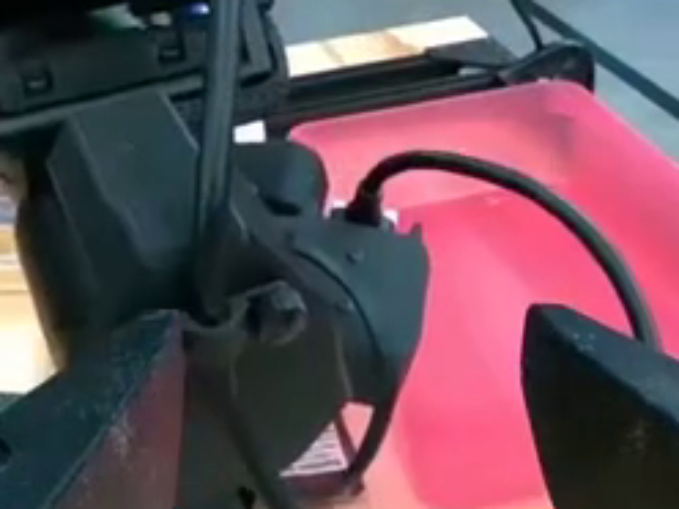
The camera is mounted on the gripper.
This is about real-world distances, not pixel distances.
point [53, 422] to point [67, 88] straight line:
5.7 in
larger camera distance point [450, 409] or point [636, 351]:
Point [450, 409]
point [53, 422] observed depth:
2.9 in
